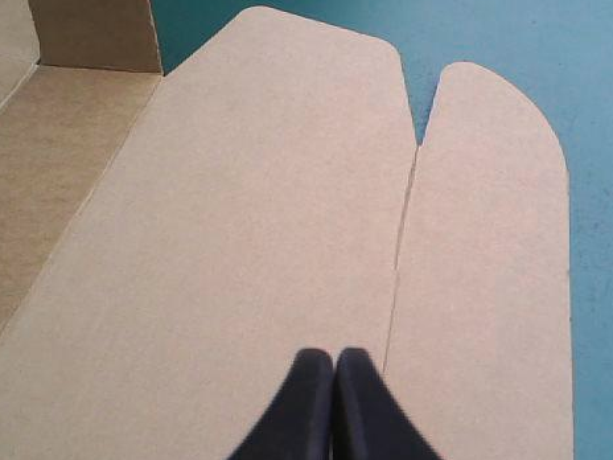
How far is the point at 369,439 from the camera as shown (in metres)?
0.087

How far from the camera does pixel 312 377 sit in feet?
0.345

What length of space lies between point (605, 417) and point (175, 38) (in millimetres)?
387

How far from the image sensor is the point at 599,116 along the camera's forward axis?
18.73 inches

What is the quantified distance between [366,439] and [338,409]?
0.037 ft

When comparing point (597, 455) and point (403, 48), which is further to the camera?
point (403, 48)

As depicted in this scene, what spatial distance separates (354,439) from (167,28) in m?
0.472

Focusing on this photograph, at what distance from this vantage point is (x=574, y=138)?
46.0 centimetres

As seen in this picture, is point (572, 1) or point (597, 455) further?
point (572, 1)

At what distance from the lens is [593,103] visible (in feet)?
1.592

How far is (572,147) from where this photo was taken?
0.454 metres

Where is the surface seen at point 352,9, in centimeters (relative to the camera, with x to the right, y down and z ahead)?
(3.8, -18.3, 54.0)

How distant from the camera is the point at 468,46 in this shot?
0.520 meters

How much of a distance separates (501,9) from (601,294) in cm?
28.8

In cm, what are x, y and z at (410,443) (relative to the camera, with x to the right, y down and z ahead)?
(1.4, 2.8, 8.6)

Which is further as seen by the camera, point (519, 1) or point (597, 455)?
point (519, 1)

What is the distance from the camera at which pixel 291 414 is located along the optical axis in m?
0.093

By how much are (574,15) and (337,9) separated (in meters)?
0.205

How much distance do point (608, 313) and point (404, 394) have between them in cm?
19.6

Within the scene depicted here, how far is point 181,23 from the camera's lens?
51.3cm

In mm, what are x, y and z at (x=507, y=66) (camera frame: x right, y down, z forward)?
(157, -127, 506)
